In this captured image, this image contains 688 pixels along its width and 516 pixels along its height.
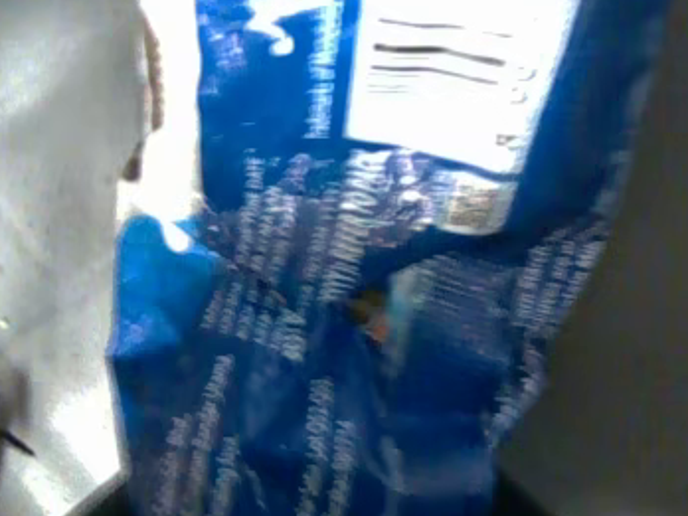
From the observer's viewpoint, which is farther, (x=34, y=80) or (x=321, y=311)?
(x=34, y=80)

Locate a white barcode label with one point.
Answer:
[463,30]

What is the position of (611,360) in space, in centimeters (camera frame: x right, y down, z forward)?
(3.7, 1.4, 9.0)

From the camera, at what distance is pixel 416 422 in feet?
0.215

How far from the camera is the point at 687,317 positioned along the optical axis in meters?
0.087

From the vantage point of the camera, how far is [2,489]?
10.0 cm

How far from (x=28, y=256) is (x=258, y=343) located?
0.050m

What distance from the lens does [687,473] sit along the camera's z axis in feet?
0.304

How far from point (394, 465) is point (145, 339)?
29mm

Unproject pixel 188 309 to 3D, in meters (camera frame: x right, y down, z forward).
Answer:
(-0.016, 0.005, 0.065)

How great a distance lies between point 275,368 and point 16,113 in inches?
2.18

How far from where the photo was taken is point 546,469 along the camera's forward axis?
3.75 inches

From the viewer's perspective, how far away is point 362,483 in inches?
2.52

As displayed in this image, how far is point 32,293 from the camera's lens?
0.095 meters

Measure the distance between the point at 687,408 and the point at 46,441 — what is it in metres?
0.096

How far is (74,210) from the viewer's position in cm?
9.0

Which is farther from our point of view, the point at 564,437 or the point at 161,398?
the point at 564,437

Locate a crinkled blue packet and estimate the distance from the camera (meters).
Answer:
[323,366], 0.064 meters
